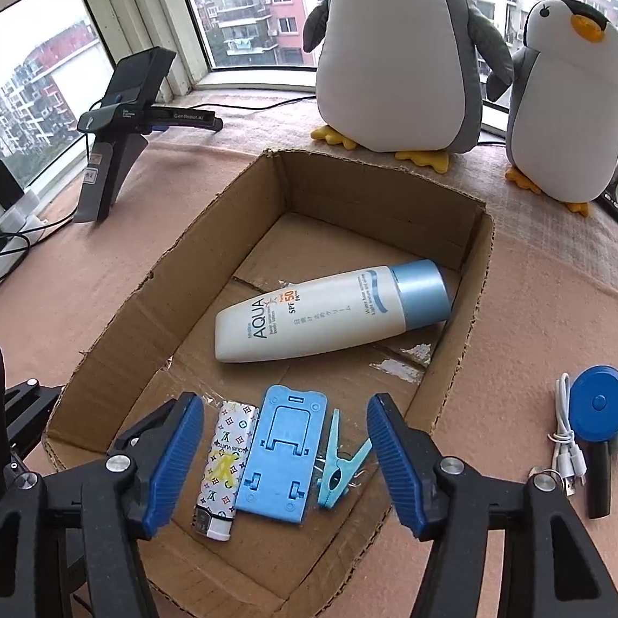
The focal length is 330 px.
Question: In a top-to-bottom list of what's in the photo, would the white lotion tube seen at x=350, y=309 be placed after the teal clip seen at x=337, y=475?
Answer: no

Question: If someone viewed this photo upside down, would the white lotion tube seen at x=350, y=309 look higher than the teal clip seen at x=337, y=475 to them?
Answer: no

